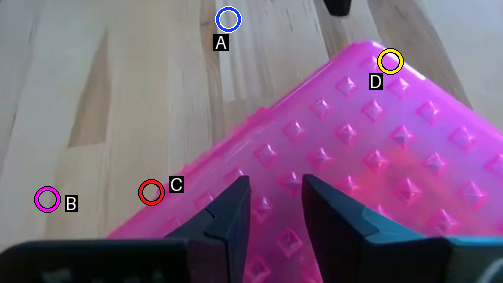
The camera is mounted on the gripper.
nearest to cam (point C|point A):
Point C.
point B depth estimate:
18 centimetres.
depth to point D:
13 centimetres.
